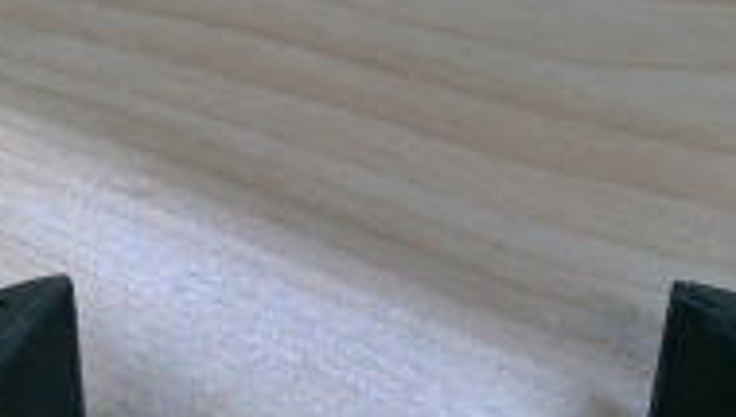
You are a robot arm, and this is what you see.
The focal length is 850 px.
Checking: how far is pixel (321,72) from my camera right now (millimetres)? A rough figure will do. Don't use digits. one hundred thirty-eight millimetres
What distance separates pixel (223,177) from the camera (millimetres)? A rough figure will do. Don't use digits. one hundred twenty-four millimetres
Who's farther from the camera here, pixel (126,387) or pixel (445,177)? pixel (445,177)
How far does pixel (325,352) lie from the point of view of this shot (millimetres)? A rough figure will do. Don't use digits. one hundred ten millimetres
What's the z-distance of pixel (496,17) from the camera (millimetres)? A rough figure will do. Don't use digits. one hundred forty-seven millimetres
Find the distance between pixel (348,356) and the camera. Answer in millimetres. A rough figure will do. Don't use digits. one hundred ten millimetres
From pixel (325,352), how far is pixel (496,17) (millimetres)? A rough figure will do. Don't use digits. sixty-eight millimetres
